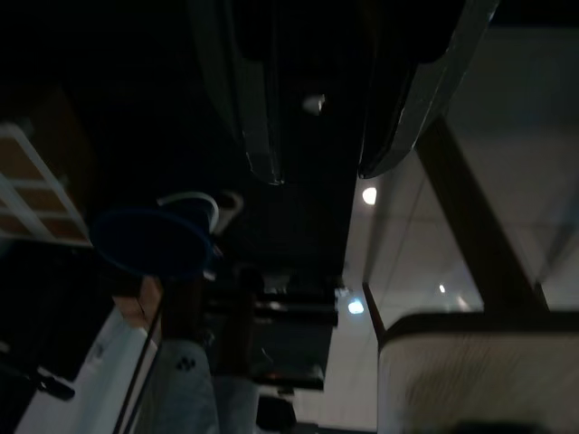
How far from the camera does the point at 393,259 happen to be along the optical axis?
48.90 inches

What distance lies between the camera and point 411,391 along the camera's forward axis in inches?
9.99

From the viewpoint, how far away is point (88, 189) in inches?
33.28

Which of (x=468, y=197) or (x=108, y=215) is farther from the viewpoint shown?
(x=108, y=215)

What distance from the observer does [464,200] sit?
397 mm

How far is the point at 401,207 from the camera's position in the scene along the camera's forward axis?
106.6 centimetres

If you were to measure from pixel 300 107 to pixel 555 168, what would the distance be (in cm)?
67.2

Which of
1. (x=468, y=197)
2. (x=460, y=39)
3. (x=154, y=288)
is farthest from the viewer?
(x=154, y=288)

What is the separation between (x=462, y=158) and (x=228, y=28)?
42.9cm

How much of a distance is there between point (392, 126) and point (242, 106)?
33mm

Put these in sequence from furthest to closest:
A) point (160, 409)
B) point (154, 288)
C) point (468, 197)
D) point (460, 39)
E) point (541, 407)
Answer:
point (154, 288), point (160, 409), point (468, 197), point (541, 407), point (460, 39)

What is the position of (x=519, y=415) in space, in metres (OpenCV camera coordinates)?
(0.176, 0.149, 0.277)

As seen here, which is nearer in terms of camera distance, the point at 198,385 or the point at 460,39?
the point at 460,39

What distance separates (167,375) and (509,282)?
30.04 inches

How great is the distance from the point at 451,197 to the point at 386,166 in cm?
34.4

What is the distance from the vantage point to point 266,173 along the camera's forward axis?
0.095 m

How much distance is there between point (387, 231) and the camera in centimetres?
114.7

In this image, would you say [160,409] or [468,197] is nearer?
[468,197]

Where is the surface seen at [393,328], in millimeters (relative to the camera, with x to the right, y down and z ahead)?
(60, 62, 210)

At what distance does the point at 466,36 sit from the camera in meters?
0.062

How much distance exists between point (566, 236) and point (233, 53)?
134.1 cm

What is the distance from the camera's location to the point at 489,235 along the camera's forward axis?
0.365 meters

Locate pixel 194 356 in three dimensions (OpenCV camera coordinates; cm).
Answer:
(-23.1, 32.8, 88.0)
